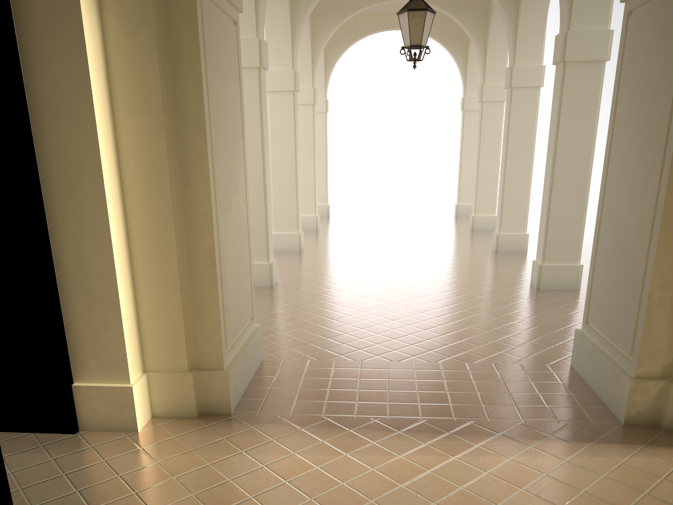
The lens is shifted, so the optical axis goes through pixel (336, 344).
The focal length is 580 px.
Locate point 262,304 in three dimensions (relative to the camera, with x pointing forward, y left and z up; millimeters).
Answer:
(9099, 1169, 626)

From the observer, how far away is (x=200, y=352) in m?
5.19

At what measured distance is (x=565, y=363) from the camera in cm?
651

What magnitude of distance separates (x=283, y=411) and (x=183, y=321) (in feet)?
4.04

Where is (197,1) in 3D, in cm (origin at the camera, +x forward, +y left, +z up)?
(431, 104, 257)

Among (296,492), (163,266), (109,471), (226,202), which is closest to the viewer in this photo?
(296,492)

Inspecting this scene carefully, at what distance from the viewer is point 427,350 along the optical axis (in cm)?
696

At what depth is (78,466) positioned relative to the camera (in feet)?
14.6

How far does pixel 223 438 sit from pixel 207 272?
1.42 metres

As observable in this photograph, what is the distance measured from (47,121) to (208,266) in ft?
5.18

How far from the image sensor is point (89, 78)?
414 cm

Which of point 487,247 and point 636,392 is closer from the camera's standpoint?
point 636,392

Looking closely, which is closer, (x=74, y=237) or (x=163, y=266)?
(x=74, y=237)

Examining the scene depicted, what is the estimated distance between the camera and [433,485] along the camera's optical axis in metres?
4.16

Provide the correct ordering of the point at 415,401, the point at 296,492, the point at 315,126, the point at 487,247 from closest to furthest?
the point at 296,492 < the point at 415,401 < the point at 487,247 < the point at 315,126

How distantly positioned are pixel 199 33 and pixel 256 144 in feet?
17.3

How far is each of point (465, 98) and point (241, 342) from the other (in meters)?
16.9

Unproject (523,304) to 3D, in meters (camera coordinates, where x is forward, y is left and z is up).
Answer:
(8.97, -2.91, 0.62)

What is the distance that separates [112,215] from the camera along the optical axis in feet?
14.8

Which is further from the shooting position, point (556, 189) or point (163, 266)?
point (556, 189)

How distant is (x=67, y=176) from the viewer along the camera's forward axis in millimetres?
4379

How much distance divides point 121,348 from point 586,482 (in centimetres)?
379

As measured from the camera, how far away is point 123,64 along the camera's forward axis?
14.4ft
